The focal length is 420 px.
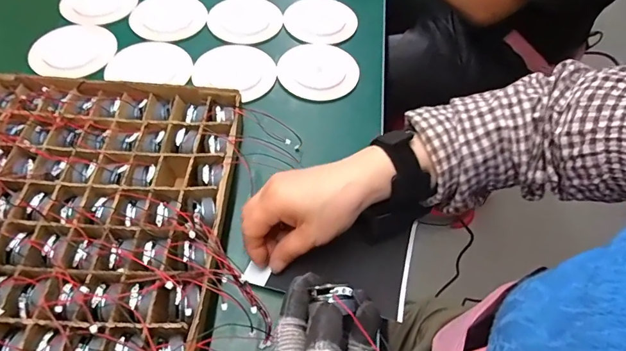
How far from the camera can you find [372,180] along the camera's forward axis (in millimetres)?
342

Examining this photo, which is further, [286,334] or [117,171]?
[117,171]

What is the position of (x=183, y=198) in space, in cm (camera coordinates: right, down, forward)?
(-11.6, 2.1, 37.8)

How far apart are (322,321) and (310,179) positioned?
0.391 feet

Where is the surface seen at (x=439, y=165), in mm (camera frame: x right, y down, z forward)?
(101, -8, 335)

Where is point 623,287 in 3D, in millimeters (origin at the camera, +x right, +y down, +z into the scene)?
(172, 62, 234)

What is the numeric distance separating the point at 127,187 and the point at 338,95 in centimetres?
26.2

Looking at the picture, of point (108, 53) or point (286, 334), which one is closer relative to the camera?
point (286, 334)

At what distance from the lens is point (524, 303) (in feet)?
0.943

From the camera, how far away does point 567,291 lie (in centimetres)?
26.9

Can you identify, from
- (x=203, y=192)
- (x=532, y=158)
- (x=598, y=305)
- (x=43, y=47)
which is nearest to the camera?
(x=598, y=305)

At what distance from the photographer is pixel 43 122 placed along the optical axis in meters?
0.415

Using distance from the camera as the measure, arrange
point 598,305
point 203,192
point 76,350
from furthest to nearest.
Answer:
point 203,192
point 76,350
point 598,305

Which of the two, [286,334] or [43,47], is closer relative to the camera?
[286,334]

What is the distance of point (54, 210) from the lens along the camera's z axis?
1.177 ft

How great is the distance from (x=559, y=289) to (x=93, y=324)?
0.325 metres

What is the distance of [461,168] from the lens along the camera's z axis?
13.37 inches

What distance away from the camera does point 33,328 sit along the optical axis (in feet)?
1.023

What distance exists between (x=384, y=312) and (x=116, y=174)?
272 mm

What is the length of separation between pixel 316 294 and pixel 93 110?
296 millimetres

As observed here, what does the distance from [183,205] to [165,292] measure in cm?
7.8

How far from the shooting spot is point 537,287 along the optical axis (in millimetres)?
289

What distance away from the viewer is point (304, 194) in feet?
1.121
